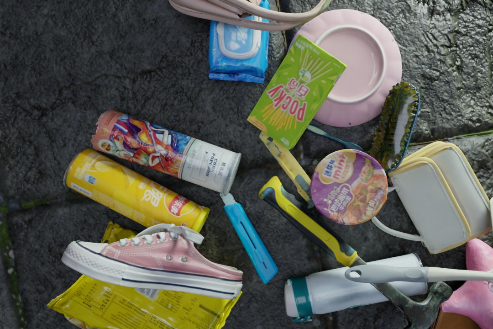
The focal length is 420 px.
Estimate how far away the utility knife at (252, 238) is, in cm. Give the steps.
Edges: (227, 193), (272, 279)
Real size across the line of sight ≈ 15.8 cm
Apparent size = sqrt((272 - 227)^2 + (279 - 193)^2) = 97 px
Depth = focal length * real size / apparent size = 420 * 15.8 / 97 = 68.4 cm
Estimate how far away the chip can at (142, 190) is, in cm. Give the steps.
Edges: (69, 163), (201, 230)
Real size across the line of sight ≈ 23.0 cm
Apparent size = sqrt((201 - 69)^2 + (230 - 163)^2) = 148 px
Depth = focal length * real size / apparent size = 420 * 23.0 / 148 = 65.3 cm
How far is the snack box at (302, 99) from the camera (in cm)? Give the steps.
Edges: (323, 50), (268, 135)
Real size across the line of sight ≈ 15.8 cm
Apparent size = sqrt((323 - 268)^2 + (135 - 50)^2) = 101 px
Depth = focal length * real size / apparent size = 420 * 15.8 / 101 = 65.7 cm
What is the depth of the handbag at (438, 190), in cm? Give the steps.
Edges: (376, 225), (473, 171)
Real size across the line of sight ≈ 18.2 cm
Apparent size = sqrt((473 - 376)^2 + (225 - 171)^2) = 111 px
Depth = focal length * real size / apparent size = 420 * 18.2 / 111 = 68.9 cm
